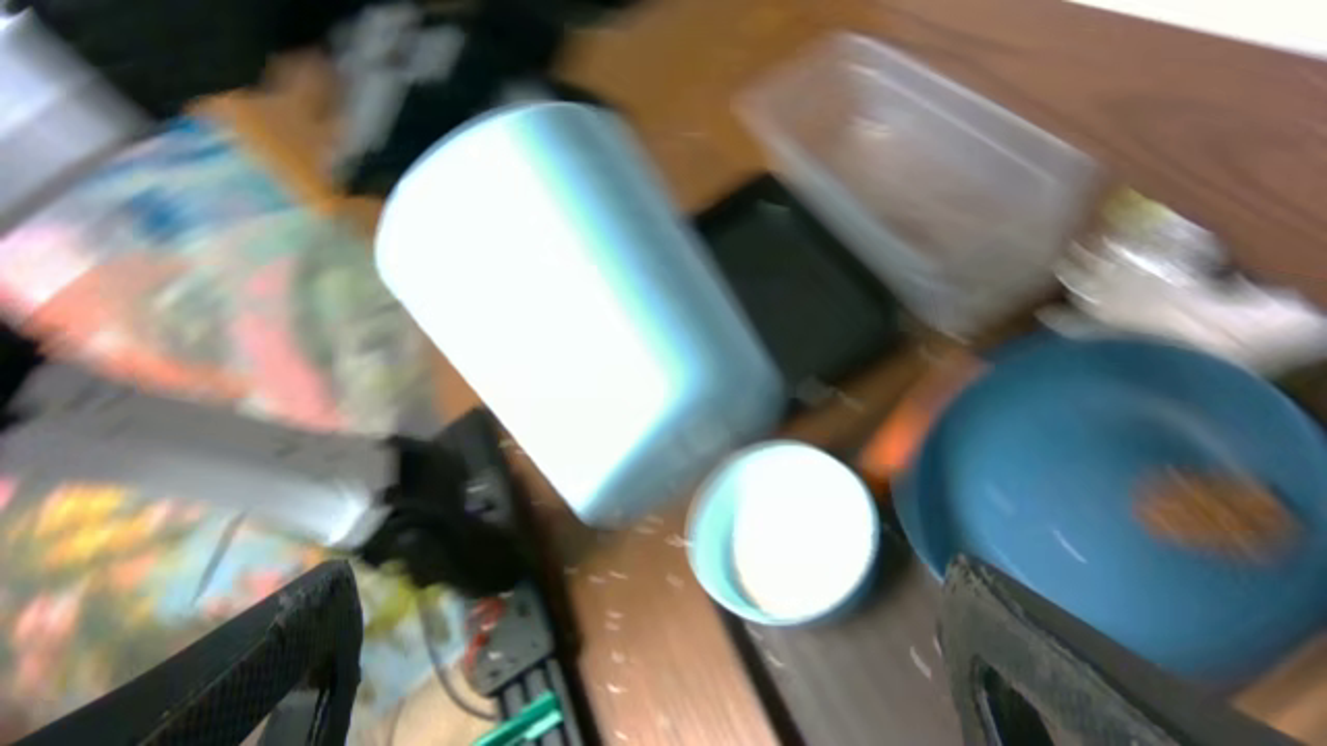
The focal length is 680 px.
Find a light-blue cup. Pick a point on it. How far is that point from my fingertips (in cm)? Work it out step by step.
Where the fingertips would meet: at (655, 616), depth ~ 9.5 cm
Light-blue cup: at (780, 477), depth ~ 47.5 cm
Forward = object depth - fingertip depth = 47.5 - 9.5 = 38.0 cm
Right of the fingertips ~ 8.7 cm
Down from the fingertips ~ 4.2 cm
Total distance = sqrt(forward**2 + right**2 + down**2) = sqrt(38.0**2 + 8.7**2 + 4.2**2) = 39.2 cm
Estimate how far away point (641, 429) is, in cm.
14.4
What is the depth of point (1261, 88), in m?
0.517
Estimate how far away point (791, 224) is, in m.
0.673
